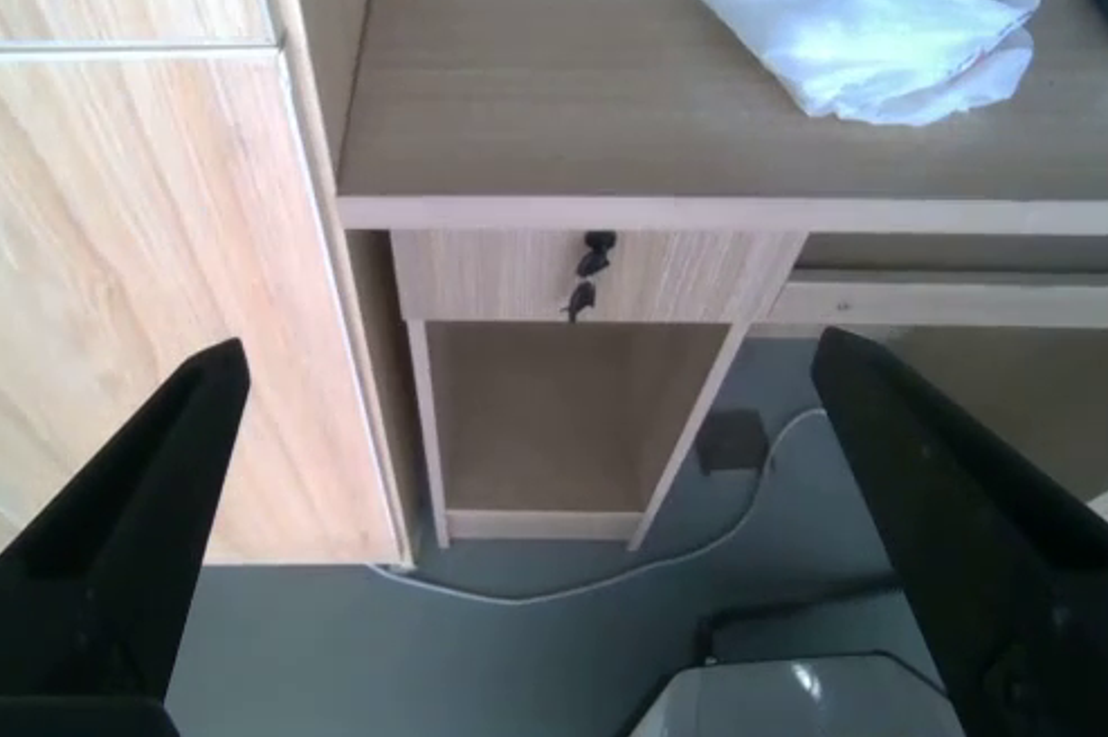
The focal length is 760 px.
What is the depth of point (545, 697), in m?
1.005
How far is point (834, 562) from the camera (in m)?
1.092
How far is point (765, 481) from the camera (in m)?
1.162
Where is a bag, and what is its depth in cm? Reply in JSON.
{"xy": [877, 39], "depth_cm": 47.0}
